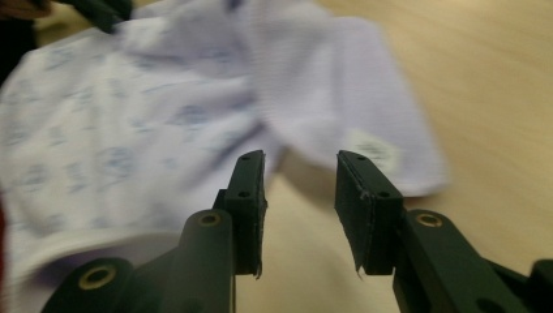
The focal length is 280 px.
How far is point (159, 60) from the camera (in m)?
0.234
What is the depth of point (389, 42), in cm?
23.1
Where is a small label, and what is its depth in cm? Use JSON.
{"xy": [363, 144], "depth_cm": 17.7}
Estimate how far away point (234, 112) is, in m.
0.193
